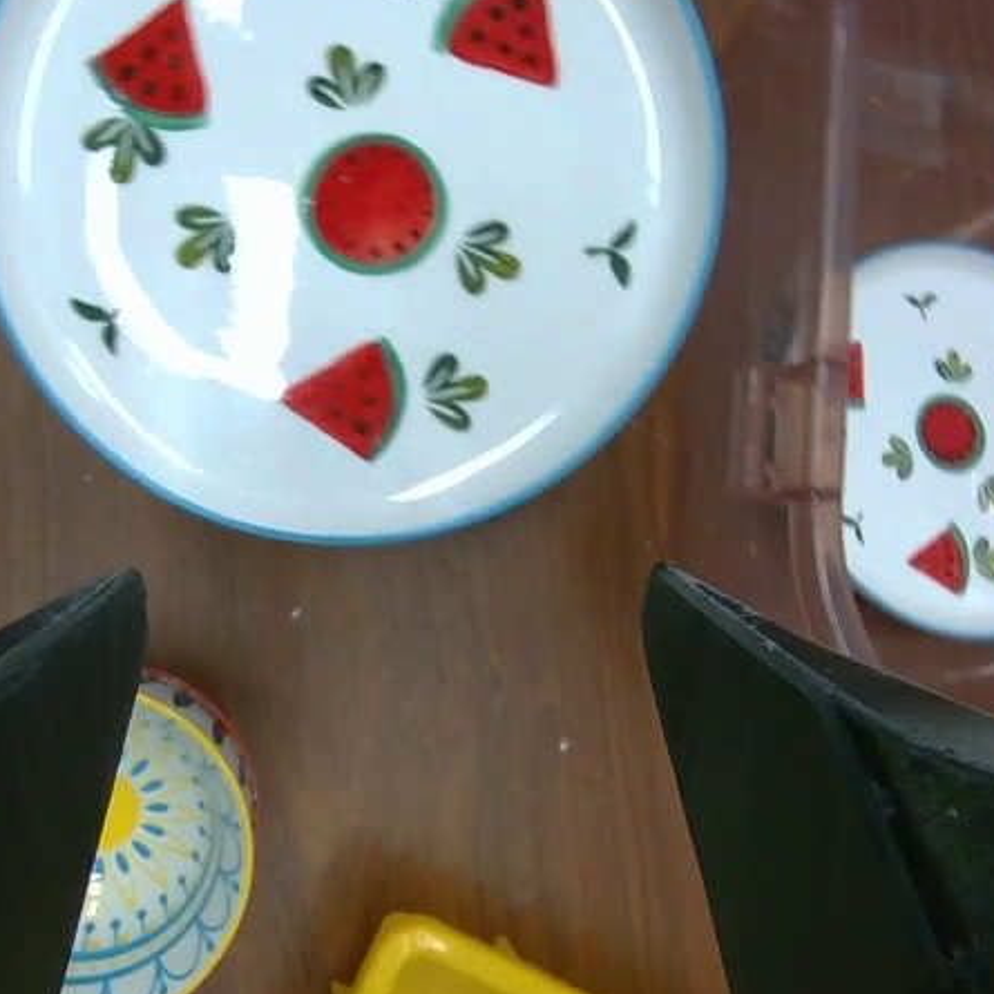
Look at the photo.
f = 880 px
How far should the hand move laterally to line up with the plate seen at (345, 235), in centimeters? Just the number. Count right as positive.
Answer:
-1.5
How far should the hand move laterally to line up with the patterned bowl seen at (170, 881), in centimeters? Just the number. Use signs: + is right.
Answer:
-8.5
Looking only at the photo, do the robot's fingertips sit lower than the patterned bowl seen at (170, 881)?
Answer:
no
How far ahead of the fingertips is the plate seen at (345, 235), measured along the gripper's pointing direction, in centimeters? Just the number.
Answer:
13.5
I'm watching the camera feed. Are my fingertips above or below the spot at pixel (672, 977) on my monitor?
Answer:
above
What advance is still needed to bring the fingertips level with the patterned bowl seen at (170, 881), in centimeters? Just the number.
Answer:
1.3
